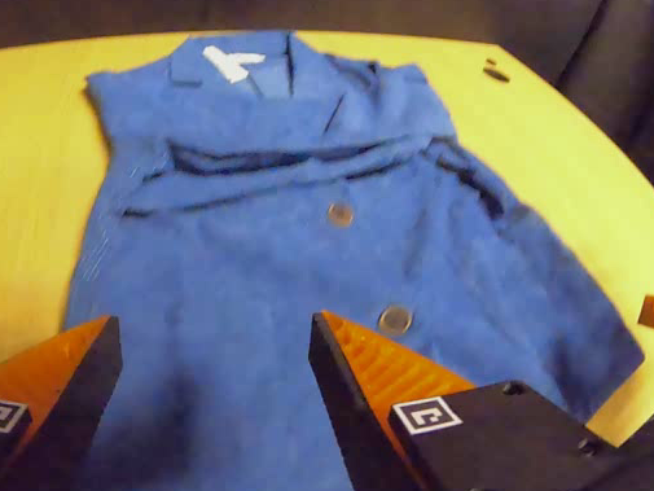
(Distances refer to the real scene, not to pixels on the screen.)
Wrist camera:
Q1. Could you work out the distance between pixel (358, 347) and pixel (91, 372)?
A1. 8.6 cm

Q2. I need to know: is pixel (60, 429) over 3 cm from the camera?
A2. Yes

Q3. Would you say pixel (91, 372) lies more than 20 cm from where the camera is?
A3. No

Q4. How far off is pixel (90, 393) from whoever took this picture?
A4. 10.5 cm

